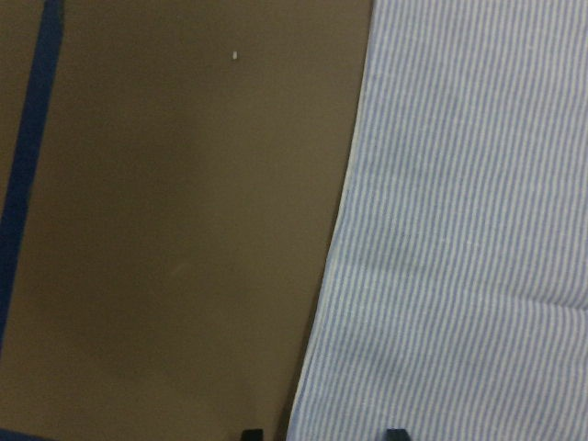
> What's the distance from my viewpoint to point (x=238, y=392)? No need to be exact.
Roughly 6 inches.
> camera to point (x=370, y=56) distance pls
No need to be exact.
Roughly 6 inches.
> Is point (x=125, y=183) less than 9.7 inches from the camera?
Yes.
> the depth at point (x=433, y=283)? No need to be exact.
Roughly 6 inches.
> Give me the depth of point (x=98, y=397). No need to be exact.
Roughly 6 inches.
> Say the depth of point (x=436, y=393). No need to be exact.
Roughly 6 inches.
> What depth does the camera see point (x=459, y=385) at? No need to be exact.
Roughly 6 inches.
